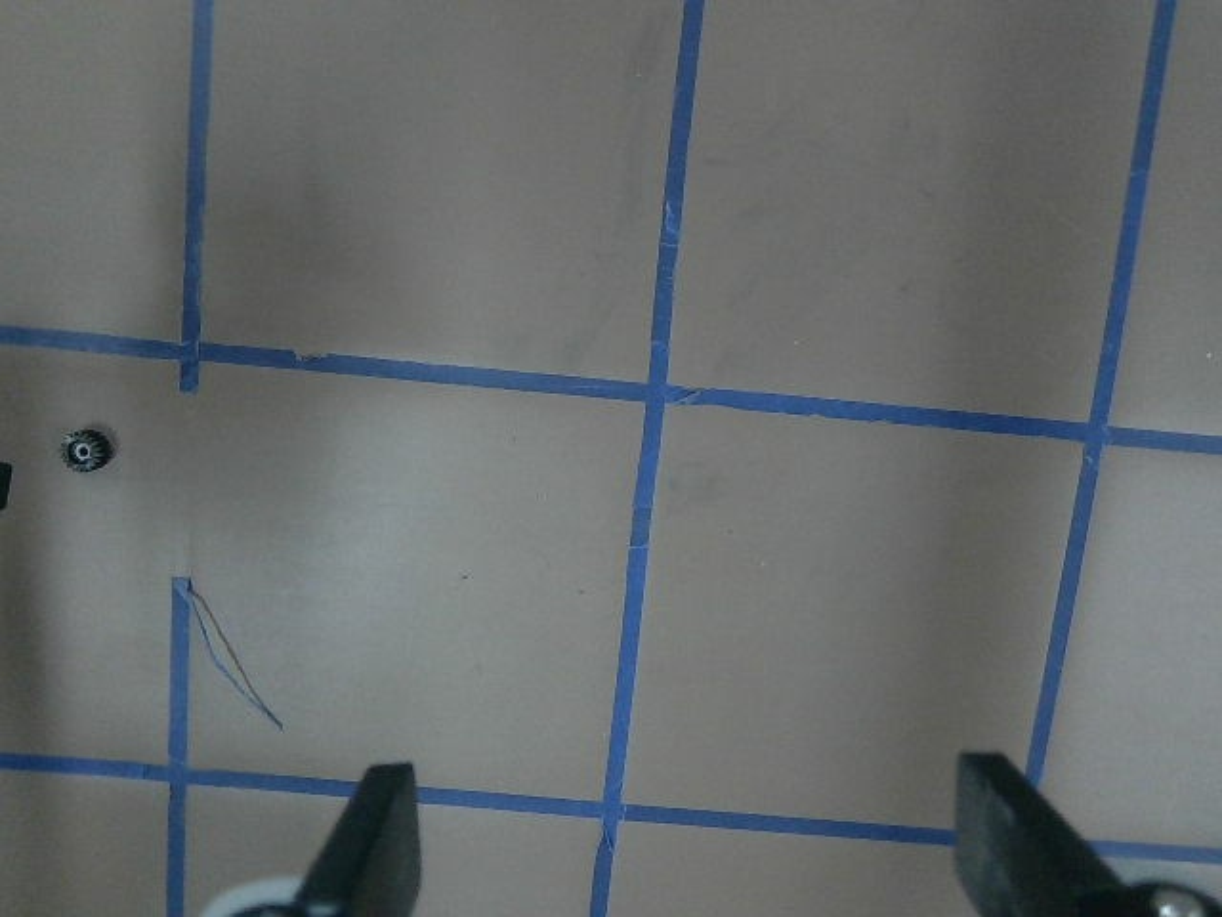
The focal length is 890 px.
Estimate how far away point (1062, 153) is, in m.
0.456
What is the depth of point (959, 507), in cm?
48.4
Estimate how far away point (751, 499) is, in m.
0.482
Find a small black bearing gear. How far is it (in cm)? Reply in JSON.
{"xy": [86, 449], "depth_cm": 46.9}
